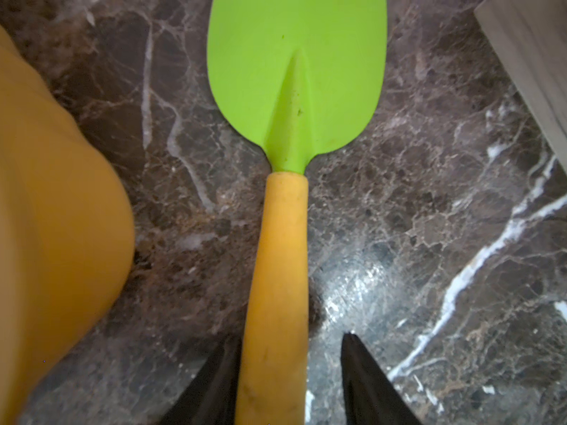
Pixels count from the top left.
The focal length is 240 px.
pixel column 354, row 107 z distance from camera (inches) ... 4.0
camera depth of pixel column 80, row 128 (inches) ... 3.8
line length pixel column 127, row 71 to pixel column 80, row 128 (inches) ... 1.1
